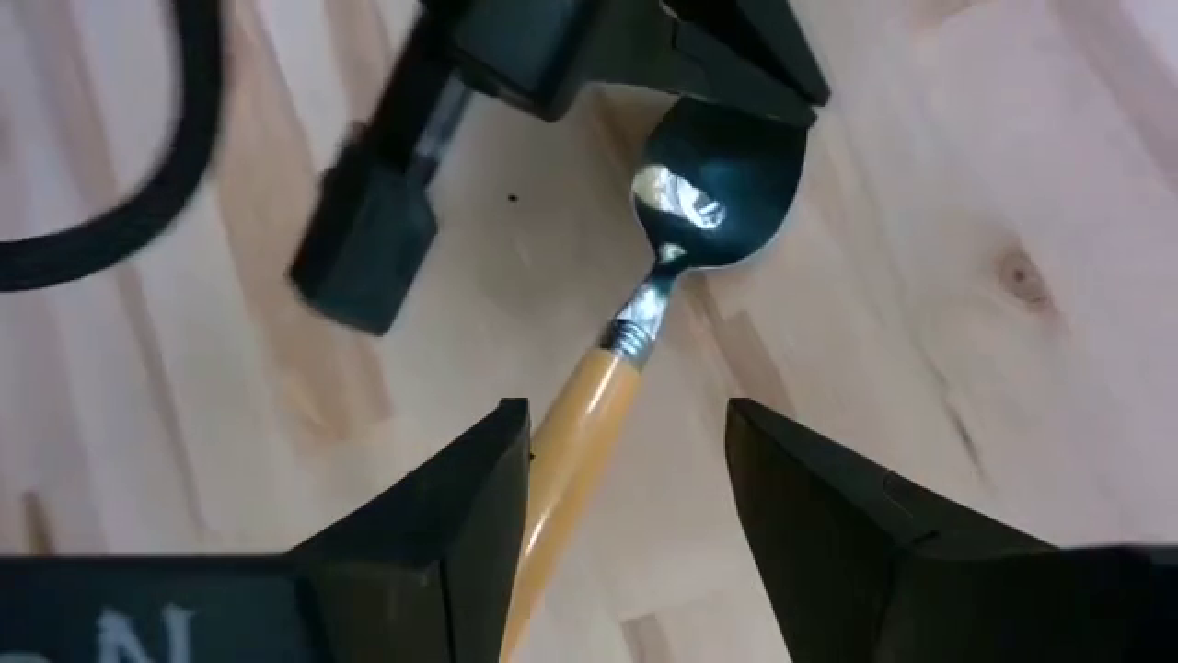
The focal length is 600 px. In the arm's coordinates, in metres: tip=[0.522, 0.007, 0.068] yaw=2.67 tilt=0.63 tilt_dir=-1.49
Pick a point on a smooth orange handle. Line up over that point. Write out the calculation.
Smooth orange handle: pixel (575, 442)
Spot straight below the gripper: (698, 427)
Error right in the picture ≈ -0.019 m
Error up in the picture ≈ -0.003 m
Picture right, in the arm's axes = (cos(yaw), sin(yaw)) = (cos(2.67), sin(2.67)) = (-0.891, 0.454)
Picture up, in the arm's axes = (-sin(yaw), cos(yaw)) = (-0.454, -0.891)
Move = error right × picture right + error up × picture up = -0.019 × (-0.891, 0.454) + (-0.003) × (-0.454, -0.891) = (0.018, -0.006) m
Target = tip + move = (0.522, 0.007) + (0.018, -0.006) = (0.540, 0.001) m
Distance to move = √(0.018² + (-0.006)²) = 0.019 m
Lined up before the move (within 0.02 m)? 0.019 < 0.02, so yes
